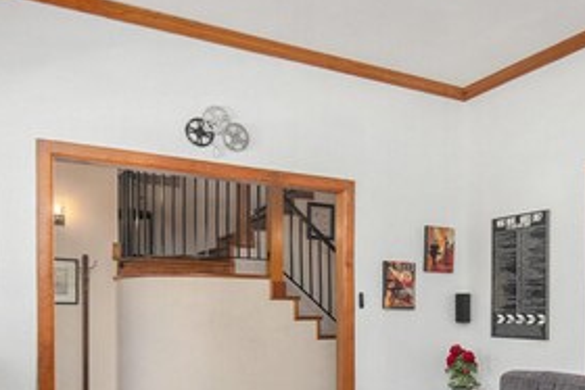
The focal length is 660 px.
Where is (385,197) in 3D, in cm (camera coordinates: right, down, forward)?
(70, 2, 490)

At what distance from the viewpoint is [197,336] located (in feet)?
20.0

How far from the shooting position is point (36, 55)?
4.11m

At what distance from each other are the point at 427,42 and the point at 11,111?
2.48m

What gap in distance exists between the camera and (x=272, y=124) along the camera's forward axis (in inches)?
183

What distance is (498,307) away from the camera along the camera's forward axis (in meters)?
4.68

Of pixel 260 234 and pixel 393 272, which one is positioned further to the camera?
pixel 260 234

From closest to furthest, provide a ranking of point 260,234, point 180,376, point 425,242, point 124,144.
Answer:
point 124,144 < point 425,242 < point 180,376 < point 260,234

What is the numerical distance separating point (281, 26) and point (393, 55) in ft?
2.71

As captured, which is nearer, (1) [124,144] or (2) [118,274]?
(1) [124,144]

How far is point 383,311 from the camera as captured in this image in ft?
15.6

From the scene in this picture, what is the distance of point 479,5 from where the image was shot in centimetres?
387

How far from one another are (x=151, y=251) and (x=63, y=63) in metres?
4.63

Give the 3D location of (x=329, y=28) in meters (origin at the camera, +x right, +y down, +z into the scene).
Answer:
(0.26, -1.03, 4.35)

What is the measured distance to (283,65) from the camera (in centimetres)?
472

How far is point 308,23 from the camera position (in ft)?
14.1

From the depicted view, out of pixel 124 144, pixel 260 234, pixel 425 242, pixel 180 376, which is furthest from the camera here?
pixel 260 234

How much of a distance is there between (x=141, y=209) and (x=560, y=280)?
564cm

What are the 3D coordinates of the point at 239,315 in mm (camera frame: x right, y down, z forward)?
(-467, 1139, 6256)

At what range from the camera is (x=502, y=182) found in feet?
15.8

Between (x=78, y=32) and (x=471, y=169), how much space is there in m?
2.84

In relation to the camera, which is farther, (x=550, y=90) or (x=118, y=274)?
(x=118, y=274)

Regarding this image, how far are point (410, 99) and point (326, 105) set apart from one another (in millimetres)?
732
